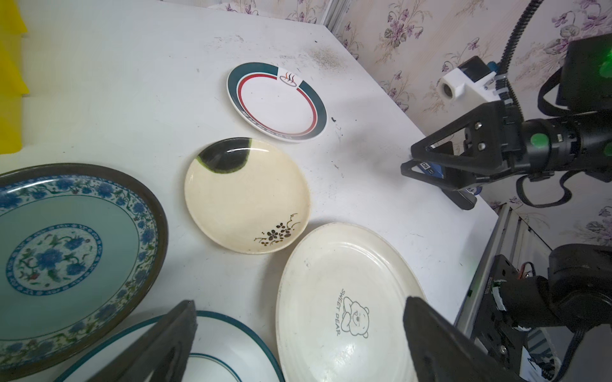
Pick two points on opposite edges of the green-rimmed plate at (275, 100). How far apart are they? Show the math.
Actual span ≈ 17.8 cm
Edges: (229, 74), (324, 128)
Apparent span = √((324 − 229)² + (128 − 74)²) = 109 px
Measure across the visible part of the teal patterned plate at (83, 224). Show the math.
Actual span ≈ 14.6 cm
Edges: (83, 164), (83, 348)
Apparent span = 348 − 164 = 184 px
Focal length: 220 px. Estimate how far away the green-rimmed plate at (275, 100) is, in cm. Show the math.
Distance from the camera = focal length × actual span / apparent span = 220 × 17.8 / 109 = 35.9 cm
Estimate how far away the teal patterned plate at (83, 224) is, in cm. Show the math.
Distance from the camera = focal length × actual span / apparent span = 220 × 14.6 / 184 = 17.5 cm
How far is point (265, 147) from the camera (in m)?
0.31
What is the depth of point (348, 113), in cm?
47.3
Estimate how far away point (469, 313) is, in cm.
32.0
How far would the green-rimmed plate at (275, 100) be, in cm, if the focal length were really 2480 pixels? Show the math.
Distance from the camera = focal length × actual span / apparent span = 2480 × 17.8 / 109 = 405.0 cm
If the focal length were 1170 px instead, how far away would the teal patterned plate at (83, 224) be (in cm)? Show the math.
Distance from the camera = focal length × actual span / apparent span = 1170 × 14.6 / 184 = 92.8 cm
